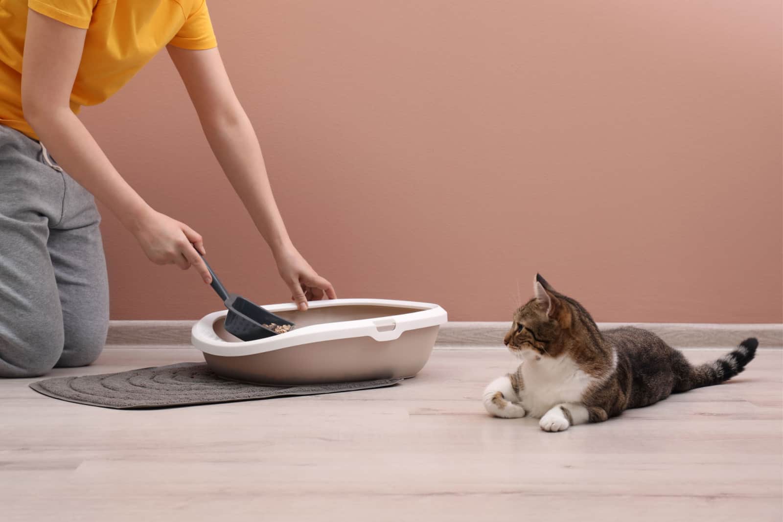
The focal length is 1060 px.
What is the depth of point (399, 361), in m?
2.058
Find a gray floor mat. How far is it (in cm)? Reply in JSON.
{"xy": [177, 387], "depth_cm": 198.0}
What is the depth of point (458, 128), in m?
2.545
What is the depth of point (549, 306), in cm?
177.0
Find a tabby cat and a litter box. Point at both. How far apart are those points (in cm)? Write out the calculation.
Tabby cat: at (592, 366), depth: about 176.5 cm
Litter box: at (326, 344), depth: about 195.6 cm
Gap across the image: about 45.6 cm
Depth gap = 195.6 - 176.5 = 19.1 cm
Distance = sqrt(gap across the image^2 + depth gap^2) = sqrt(45.6^2 + 19.1^2) = 49.4 cm
